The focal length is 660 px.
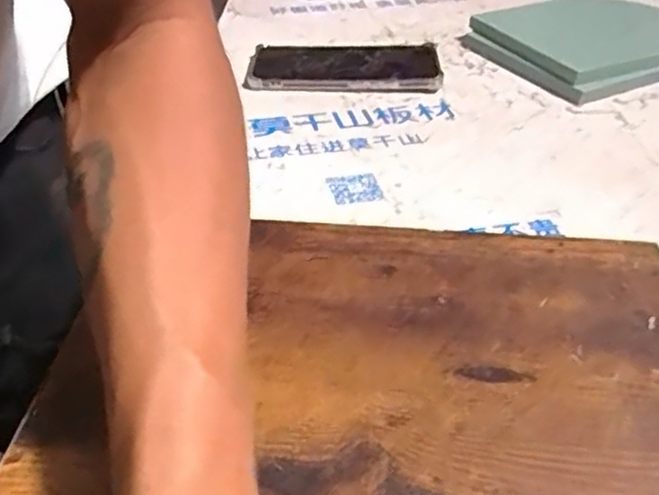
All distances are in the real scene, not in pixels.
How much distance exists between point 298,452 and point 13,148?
0.345 m

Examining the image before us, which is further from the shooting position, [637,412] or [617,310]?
[617,310]

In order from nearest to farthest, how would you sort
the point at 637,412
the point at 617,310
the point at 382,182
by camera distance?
the point at 637,412 → the point at 617,310 → the point at 382,182

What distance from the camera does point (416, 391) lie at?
312 mm

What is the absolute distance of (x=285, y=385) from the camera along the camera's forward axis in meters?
0.310

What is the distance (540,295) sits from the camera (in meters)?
0.364

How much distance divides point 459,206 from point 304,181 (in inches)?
4.23

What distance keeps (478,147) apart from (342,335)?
0.730 ft

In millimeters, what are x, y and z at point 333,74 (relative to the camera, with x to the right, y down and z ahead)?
(2, -149, 568)

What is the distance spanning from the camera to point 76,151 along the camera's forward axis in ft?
0.871

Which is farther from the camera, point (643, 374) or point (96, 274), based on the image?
point (643, 374)

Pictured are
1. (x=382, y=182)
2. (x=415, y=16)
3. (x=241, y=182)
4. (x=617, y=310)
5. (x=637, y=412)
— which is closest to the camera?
(x=241, y=182)

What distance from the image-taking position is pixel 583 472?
282 mm

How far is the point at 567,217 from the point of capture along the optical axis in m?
0.430

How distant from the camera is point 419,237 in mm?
403

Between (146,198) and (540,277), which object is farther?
(540,277)

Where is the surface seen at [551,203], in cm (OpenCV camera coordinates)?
(14.4, -2.8, 44.0)

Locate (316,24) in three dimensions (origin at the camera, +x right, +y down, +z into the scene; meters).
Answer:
(-0.015, -0.236, 0.702)

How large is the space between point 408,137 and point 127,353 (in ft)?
1.113

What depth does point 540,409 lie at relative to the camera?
1.007 feet

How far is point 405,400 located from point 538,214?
0.600ft

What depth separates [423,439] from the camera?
11.46 inches

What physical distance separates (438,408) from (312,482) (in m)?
0.070
